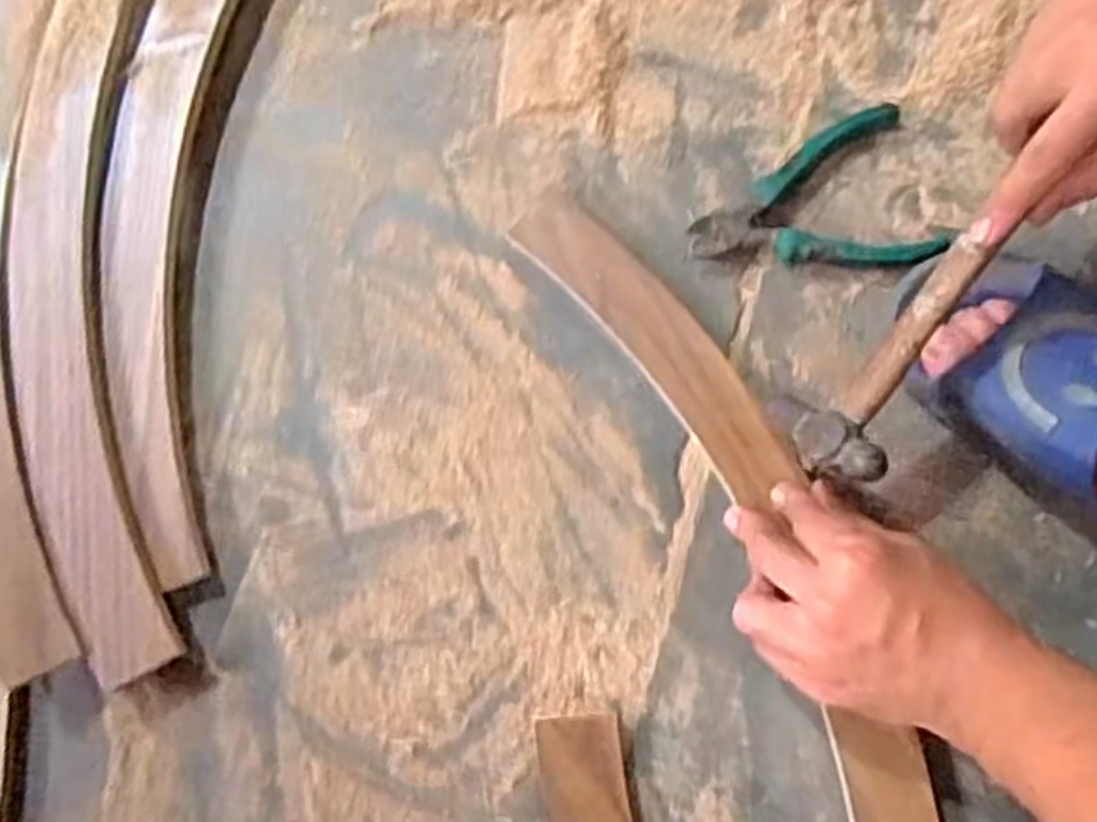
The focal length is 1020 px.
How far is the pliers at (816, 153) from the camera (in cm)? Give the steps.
Edges: (688, 228), (954, 236)
Real size across the view ≈ 16.2 cm
Apparent size = √((954 − 688)² + (236 − 228)²) = 266 px
Depth = focal length × real size / apparent size = 1020 × 16.2 / 266 = 62.1 cm
